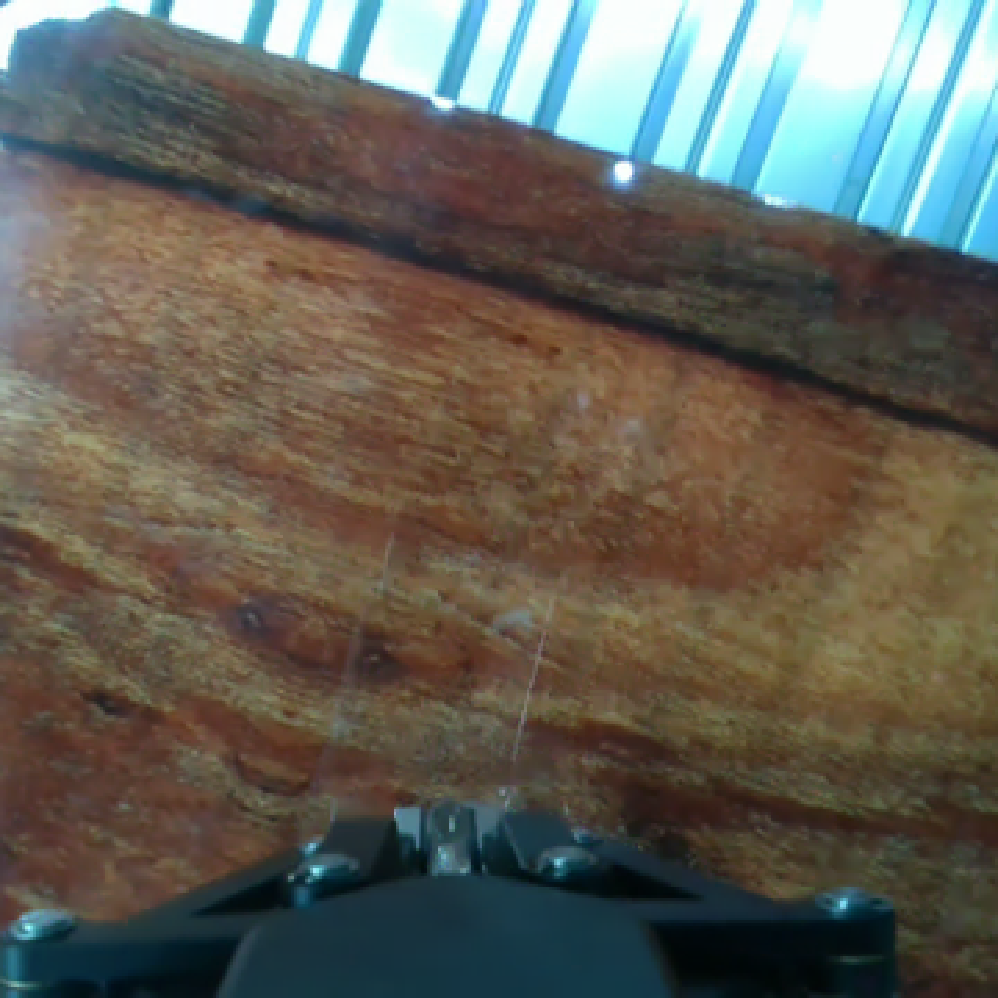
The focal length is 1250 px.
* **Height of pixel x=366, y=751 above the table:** 0.0 cm
